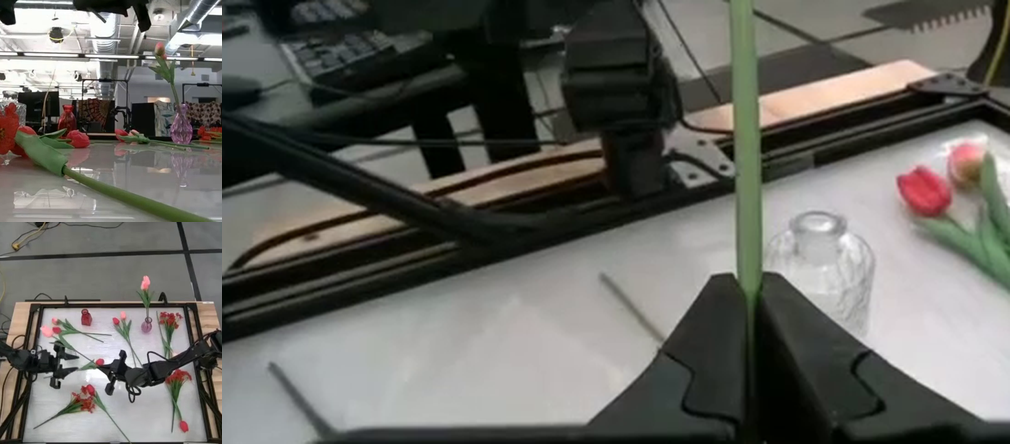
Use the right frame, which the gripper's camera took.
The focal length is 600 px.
[INFO] the surface at (x=489, y=423) or the surface at (x=558, y=303) farther away: surface at (x=558, y=303)
[INFO] d(the surface at (x=969, y=29), the surface at (x=472, y=261)) (inches): 129.1
[INFO] measured depth of the surface at (x=472, y=261) (inches): 19.9
[INFO] d(the surface at (x=926, y=233), the surface at (x=255, y=431)) (inches): 19.2
[INFO] closer to viewer the surface at (x=449, y=253) vs the surface at (x=255, y=431): surface at (x=255, y=431)
